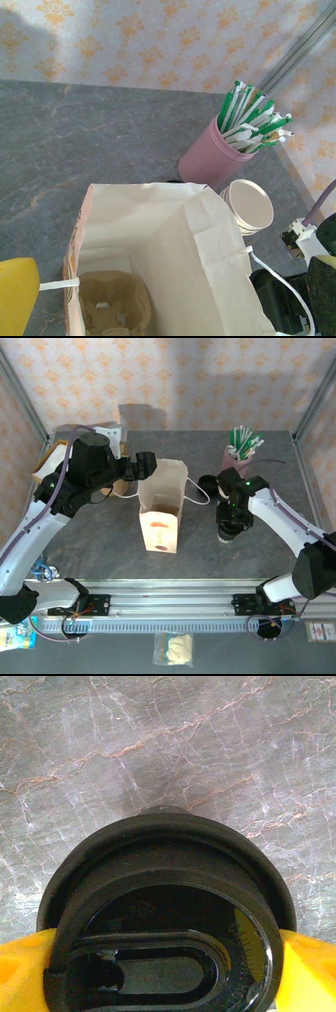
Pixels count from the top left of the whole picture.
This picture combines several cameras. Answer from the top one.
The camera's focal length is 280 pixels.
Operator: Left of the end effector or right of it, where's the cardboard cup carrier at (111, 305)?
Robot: Left
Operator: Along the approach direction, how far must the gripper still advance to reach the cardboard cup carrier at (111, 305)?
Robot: About 8.4 inches
